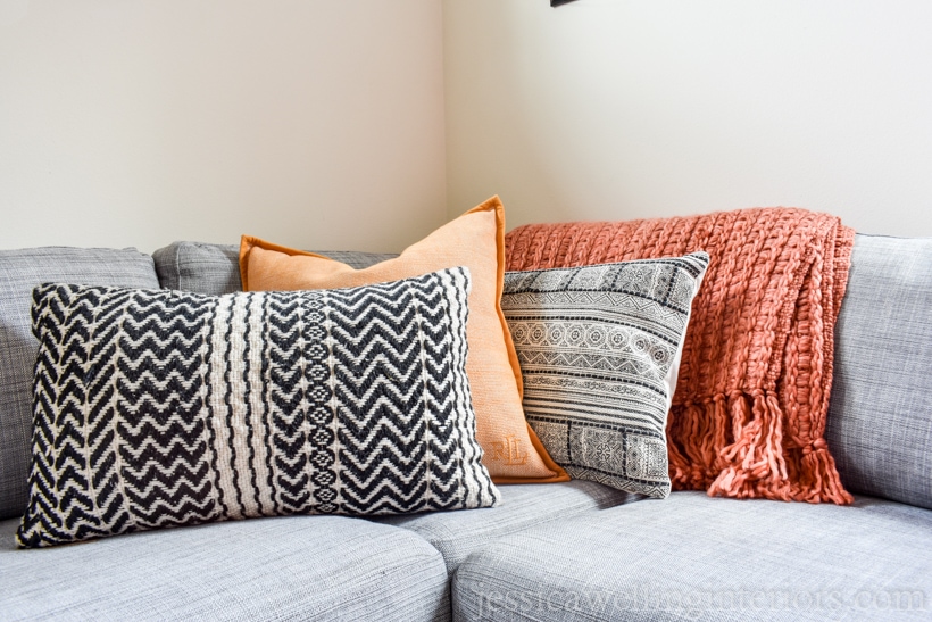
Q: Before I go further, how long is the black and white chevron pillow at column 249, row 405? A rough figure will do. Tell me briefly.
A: Estimated 0.6 m.
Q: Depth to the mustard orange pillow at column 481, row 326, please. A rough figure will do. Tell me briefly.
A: I'd say 1.8 m.
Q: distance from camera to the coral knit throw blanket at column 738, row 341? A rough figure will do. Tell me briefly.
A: That's 1.7 m.
